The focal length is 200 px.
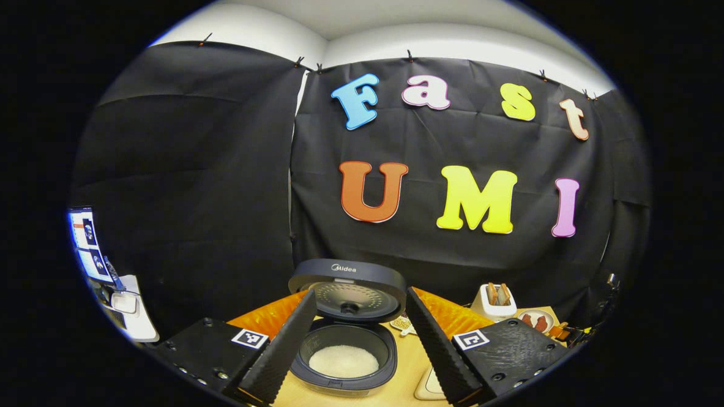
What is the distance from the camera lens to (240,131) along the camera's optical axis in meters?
0.64

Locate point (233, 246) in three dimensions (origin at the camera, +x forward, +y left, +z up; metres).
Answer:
(0.668, 0.536, -0.196)

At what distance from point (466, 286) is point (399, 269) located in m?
0.30

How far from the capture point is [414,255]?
2.472 ft

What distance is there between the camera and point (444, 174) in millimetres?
721

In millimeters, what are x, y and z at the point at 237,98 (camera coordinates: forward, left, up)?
(581, 527, 503)

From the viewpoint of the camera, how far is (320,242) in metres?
0.90

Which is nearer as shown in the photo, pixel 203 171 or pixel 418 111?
pixel 203 171

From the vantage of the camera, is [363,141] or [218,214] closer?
[218,214]

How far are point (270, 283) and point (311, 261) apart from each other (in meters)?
0.76

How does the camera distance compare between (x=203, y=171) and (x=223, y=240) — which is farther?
(x=223, y=240)

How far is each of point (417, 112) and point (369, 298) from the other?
0.80 m

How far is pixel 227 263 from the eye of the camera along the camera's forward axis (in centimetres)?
64.0

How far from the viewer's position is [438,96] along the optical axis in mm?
694

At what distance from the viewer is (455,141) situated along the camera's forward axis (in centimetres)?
69.7

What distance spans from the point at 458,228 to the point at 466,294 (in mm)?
330

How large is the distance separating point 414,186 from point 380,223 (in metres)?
0.22

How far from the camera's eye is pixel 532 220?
572 millimetres

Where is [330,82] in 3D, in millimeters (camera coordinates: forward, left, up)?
(855, 177, 742)

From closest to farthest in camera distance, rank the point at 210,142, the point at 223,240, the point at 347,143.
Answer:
the point at 210,142 → the point at 223,240 → the point at 347,143

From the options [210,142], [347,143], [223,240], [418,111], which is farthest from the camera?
[347,143]

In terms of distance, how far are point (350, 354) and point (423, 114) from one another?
0.98 metres

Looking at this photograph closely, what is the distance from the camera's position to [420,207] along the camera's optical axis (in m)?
0.76
